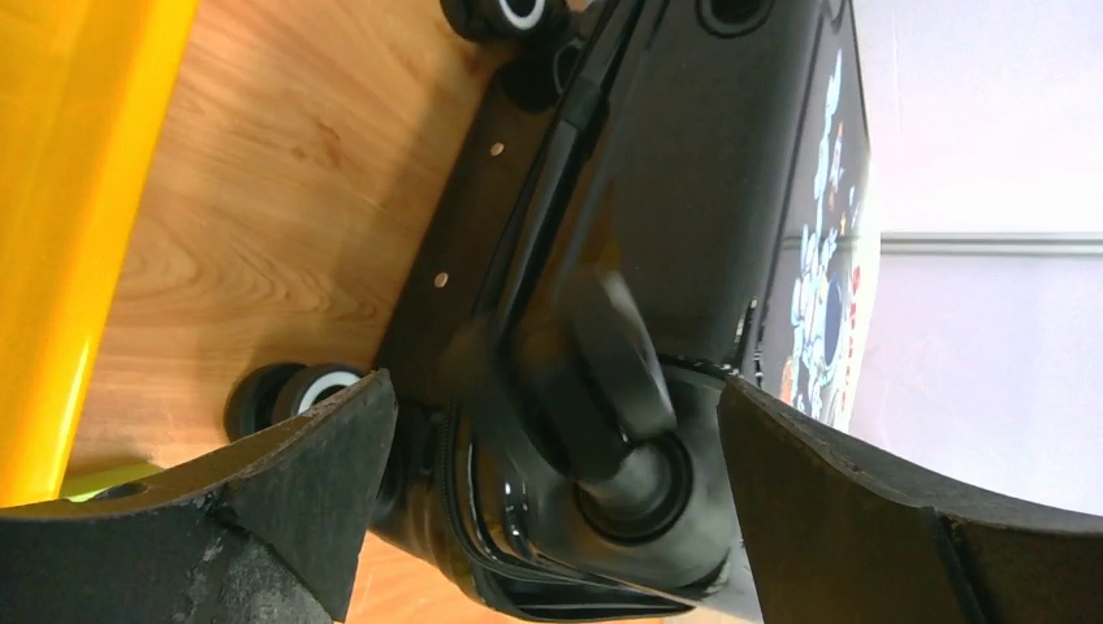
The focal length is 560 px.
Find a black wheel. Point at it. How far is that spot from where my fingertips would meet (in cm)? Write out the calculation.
Where the fingertips would meet: at (556, 383), depth: about 14.9 cm
Black wheel: at (319, 380), depth: about 25.4 cm
Ahead = object depth - fingertip depth = 25.4 - 14.9 = 10.5 cm
Right of the fingertips: about -10.9 cm
Down from the fingertips: about 1.1 cm
Total distance = sqrt(ahead^2 + right^2 + down^2) = sqrt(10.5^2 + (-10.9)^2 + 1.1^2) = 15.2 cm
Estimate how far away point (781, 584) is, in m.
0.11
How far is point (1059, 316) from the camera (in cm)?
80.2
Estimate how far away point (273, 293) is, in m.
0.28
